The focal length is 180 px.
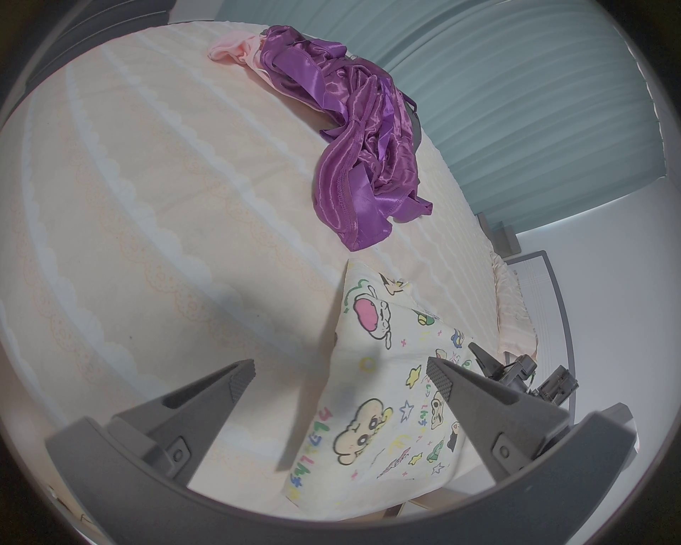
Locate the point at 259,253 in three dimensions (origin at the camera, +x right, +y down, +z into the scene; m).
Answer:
(-0.062, -0.015, 0.135)

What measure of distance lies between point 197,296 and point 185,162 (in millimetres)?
111

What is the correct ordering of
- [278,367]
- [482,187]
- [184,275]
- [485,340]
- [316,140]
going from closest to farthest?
[184,275] < [278,367] < [316,140] < [485,340] < [482,187]

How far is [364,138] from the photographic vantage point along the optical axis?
0.746 ft

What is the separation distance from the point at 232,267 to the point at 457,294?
17.96 inches

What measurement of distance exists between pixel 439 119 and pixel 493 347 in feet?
4.57

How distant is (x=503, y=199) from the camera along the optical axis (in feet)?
3.84

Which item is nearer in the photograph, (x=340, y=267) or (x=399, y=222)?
(x=340, y=267)

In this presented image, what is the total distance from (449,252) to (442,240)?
0.134 ft

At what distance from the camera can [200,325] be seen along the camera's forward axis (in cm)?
9.8

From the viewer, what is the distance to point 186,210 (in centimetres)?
10.6

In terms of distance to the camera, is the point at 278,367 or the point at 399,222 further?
the point at 399,222

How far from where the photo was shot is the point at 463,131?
915 millimetres

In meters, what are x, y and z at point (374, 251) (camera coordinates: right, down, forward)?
(0.044, -0.027, 0.227)

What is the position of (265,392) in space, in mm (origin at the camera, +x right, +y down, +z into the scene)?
(-52, 85, 111)

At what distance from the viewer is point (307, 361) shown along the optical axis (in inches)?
5.40

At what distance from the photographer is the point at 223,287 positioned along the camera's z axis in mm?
113

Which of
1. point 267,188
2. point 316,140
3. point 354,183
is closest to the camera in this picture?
point 267,188

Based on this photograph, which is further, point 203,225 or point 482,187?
point 482,187

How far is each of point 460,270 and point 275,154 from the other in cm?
51.5

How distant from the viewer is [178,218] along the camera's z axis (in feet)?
0.33

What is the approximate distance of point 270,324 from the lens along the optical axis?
0.13 metres

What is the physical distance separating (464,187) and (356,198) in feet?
5.15
